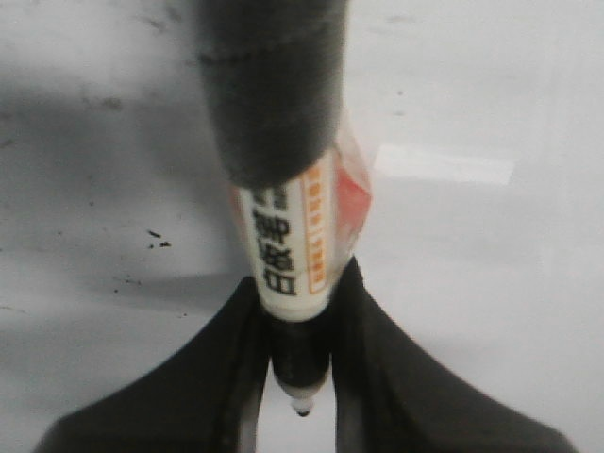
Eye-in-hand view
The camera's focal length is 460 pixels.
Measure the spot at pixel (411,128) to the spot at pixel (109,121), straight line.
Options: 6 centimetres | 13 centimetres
6 centimetres
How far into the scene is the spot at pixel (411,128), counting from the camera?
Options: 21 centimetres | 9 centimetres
9 centimetres
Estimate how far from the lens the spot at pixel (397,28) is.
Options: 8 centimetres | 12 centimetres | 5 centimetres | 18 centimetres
8 centimetres
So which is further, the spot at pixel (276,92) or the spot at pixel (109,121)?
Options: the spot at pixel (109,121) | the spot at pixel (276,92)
the spot at pixel (109,121)
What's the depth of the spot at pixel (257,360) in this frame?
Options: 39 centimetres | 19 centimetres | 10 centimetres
10 centimetres
